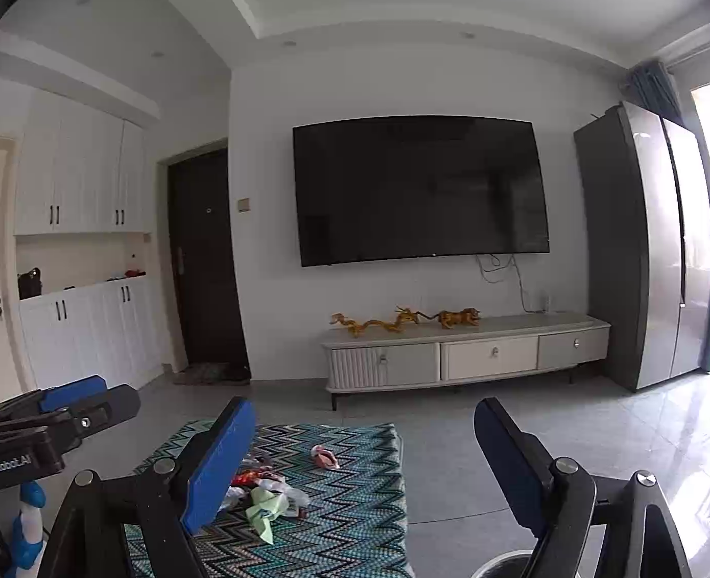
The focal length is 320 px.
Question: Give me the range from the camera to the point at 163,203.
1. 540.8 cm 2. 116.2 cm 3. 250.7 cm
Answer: 3

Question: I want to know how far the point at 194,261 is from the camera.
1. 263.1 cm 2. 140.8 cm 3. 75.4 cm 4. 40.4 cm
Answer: 1

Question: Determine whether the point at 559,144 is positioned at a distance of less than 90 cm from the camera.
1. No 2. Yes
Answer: 1

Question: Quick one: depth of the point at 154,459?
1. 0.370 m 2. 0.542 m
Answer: 2

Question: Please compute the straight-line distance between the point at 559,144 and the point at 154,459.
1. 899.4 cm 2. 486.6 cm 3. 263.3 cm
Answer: 3

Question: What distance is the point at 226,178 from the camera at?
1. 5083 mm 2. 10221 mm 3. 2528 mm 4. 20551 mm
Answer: 3

